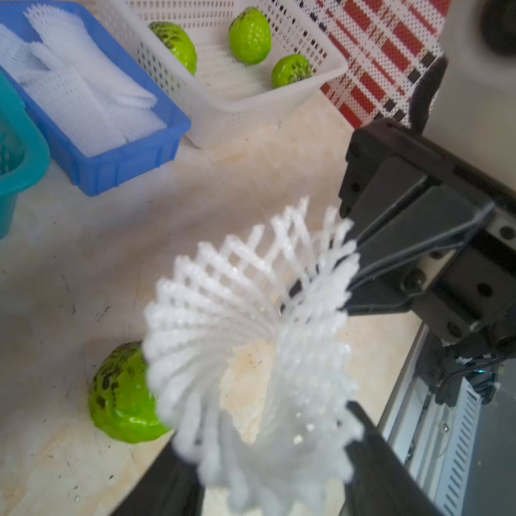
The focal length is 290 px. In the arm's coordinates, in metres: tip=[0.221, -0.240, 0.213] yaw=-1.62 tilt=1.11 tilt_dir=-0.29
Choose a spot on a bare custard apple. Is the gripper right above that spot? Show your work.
Bare custard apple: at (123, 400)
Going straight down, the gripper lands at: (274, 419)
Offset right in the picture ≈ -0.047 m
Offset up in the picture ≈ 0.022 m
Picture right, in the arm's axes = (cos(yaw), sin(yaw)) = (cos(-1.62), sin(-1.62)) = (-0.049, -0.999)
Picture up, in the arm's axes = (-sin(yaw), cos(yaw)) = (0.999, -0.049)
Move = offset right · picture right + offset up · picture up = -0.047 · (-0.049, -0.999) + 0.022 · (0.999, -0.049) = (0.024, 0.046) m
Goal = tip + move = (0.221, -0.240) + (0.024, 0.046) = (0.245, -0.194) m
Distance to move = √(0.024² + 0.046²) = 0.052 m
Lined up (within 0.02 m)? 0.052 ≥ 0.02, so no
